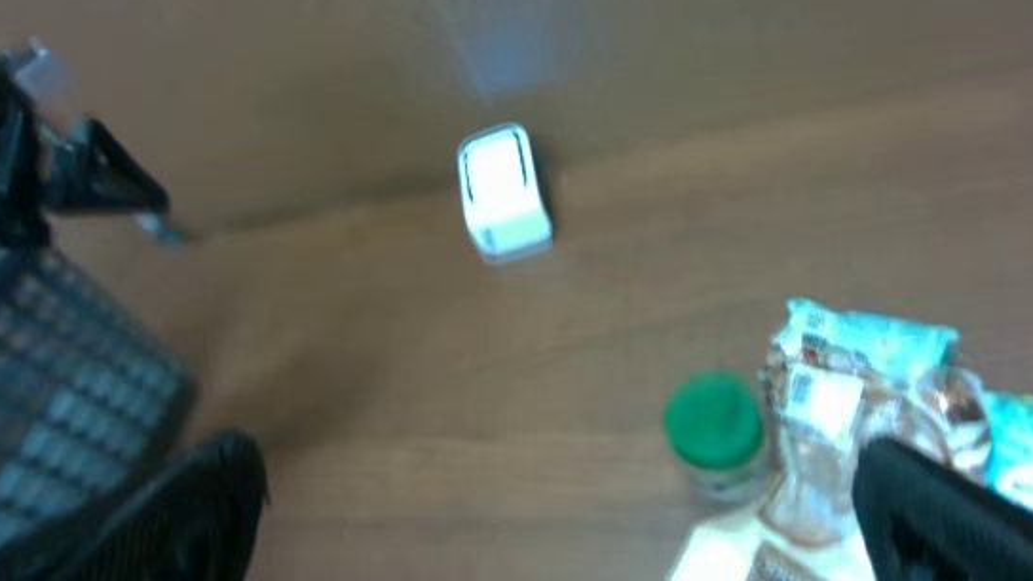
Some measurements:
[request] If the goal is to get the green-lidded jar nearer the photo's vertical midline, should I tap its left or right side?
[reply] Right
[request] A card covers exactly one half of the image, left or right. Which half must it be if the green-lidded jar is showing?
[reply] Left
